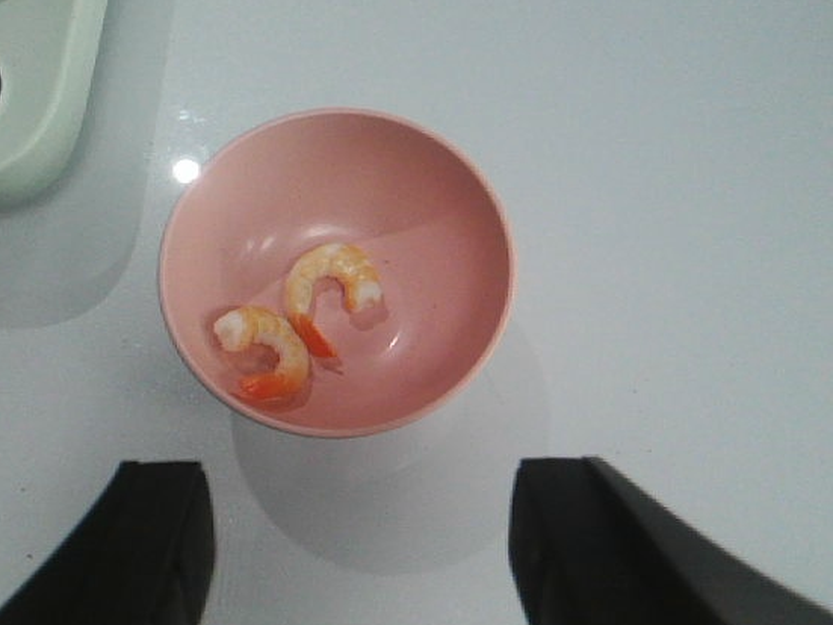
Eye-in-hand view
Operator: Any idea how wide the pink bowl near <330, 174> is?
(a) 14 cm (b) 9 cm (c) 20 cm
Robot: (a)
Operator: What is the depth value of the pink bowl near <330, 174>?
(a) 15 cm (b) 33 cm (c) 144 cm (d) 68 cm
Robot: (b)
